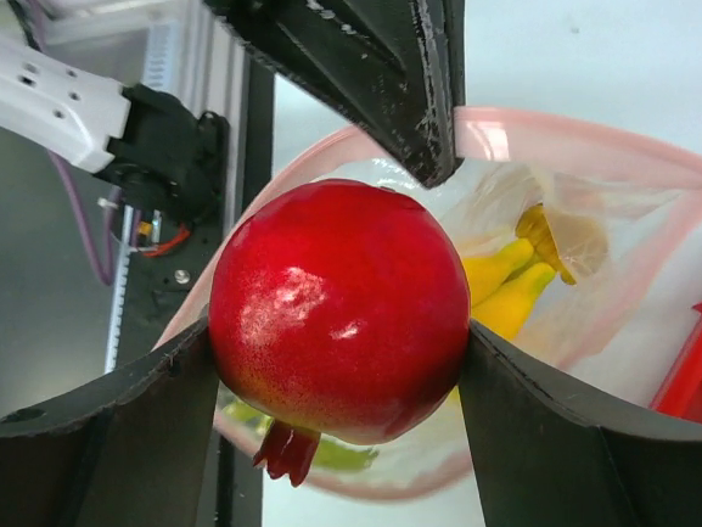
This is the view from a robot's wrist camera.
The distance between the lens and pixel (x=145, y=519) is 0.087 metres.
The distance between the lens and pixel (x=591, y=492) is 0.067 metres.
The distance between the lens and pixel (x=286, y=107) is 0.537 metres.
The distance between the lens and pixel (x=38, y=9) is 0.631 metres.
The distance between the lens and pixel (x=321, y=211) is 0.121 metres.
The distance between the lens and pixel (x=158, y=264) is 0.496 metres.
